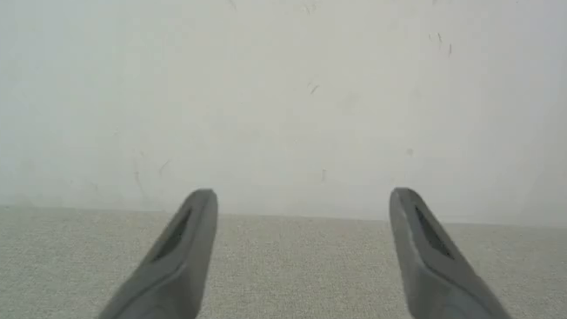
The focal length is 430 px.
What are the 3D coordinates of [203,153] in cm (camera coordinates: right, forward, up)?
(-11.3, 61.7, 0.9)

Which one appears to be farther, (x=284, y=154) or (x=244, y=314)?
(x=284, y=154)

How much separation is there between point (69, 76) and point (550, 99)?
0.663 meters

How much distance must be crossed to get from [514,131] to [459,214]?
15.5 cm

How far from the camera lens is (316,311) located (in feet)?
1.099

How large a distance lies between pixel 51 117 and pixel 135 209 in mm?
168

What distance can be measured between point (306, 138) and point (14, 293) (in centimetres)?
37.9

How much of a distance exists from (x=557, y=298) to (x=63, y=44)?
60.4 cm

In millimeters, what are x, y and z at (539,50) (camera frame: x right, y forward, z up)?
(356, 566, 151)

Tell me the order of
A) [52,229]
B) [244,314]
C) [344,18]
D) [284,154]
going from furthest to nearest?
[284,154] → [344,18] → [52,229] → [244,314]

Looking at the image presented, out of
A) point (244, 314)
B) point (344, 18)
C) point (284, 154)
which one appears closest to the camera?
point (244, 314)

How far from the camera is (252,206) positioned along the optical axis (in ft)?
2.152

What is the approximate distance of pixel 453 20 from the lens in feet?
1.788

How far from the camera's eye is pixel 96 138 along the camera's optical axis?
1.971ft

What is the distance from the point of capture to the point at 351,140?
614mm

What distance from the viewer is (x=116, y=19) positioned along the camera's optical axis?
532mm

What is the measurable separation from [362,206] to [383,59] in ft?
0.752

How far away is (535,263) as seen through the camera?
418mm

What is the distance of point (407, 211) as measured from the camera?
0.302ft

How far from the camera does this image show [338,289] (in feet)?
1.188

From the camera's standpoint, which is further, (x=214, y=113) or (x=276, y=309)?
(x=214, y=113)

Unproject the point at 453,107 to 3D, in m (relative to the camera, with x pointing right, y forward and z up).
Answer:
(0.242, 0.598, 0.074)

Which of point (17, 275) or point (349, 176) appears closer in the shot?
point (17, 275)
